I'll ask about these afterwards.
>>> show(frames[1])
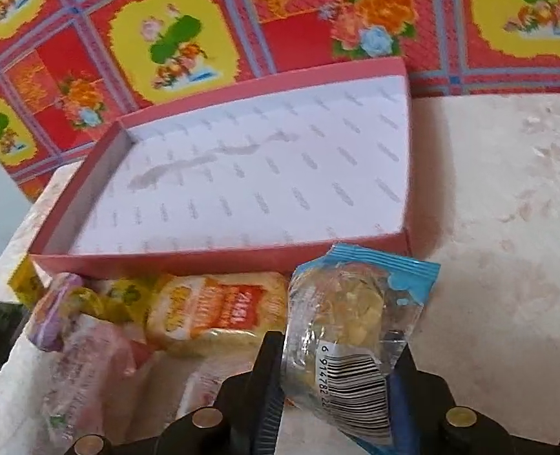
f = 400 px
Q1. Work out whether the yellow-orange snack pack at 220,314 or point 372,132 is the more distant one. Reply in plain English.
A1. That would be point 372,132.

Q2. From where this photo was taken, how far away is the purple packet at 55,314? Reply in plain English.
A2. Estimated at 23.5 cm.

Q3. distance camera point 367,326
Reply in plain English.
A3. Around 10.2 cm.

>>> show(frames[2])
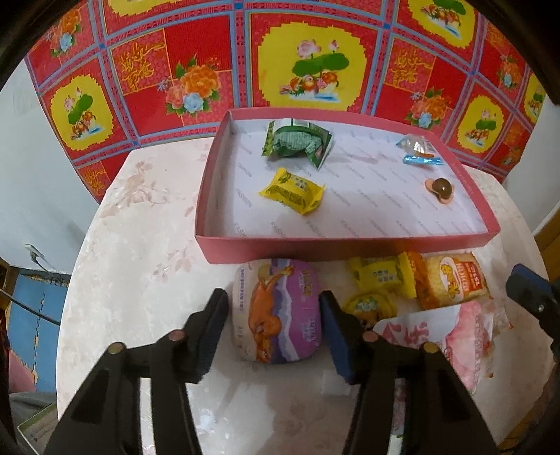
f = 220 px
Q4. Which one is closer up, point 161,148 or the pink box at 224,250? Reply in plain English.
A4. The pink box at 224,250 is the nearer one.

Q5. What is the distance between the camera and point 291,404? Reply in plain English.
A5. The camera is 9.2 cm from point 291,404.

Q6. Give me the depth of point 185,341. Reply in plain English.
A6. I'd estimate 7.2 cm.

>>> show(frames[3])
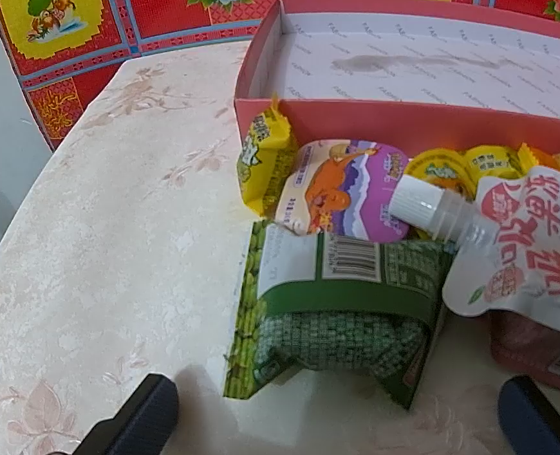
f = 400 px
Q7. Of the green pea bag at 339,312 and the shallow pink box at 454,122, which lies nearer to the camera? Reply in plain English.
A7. The green pea bag is the nearer one.

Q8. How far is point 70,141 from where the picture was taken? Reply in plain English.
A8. Point 70,141 sits about 22.6 cm away.

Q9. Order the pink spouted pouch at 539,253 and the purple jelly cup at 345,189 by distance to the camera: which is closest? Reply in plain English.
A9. It looks like the pink spouted pouch is nearer.

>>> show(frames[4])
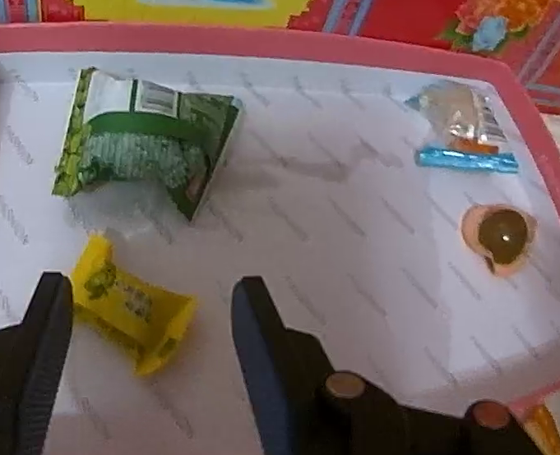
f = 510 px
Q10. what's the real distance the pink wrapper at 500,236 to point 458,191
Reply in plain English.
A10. Looks like 3.4 cm.

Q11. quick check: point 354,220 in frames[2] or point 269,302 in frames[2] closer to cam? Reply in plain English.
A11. Going with point 269,302 in frames[2].

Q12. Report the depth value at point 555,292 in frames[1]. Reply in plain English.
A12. Estimated at 14.8 cm.

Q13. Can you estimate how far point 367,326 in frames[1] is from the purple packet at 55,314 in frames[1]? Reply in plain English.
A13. About 22.4 cm.

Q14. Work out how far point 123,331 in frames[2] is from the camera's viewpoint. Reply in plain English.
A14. About 10.8 cm.

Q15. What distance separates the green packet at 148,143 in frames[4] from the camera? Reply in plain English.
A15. It's roughly 16.6 cm from the lens.

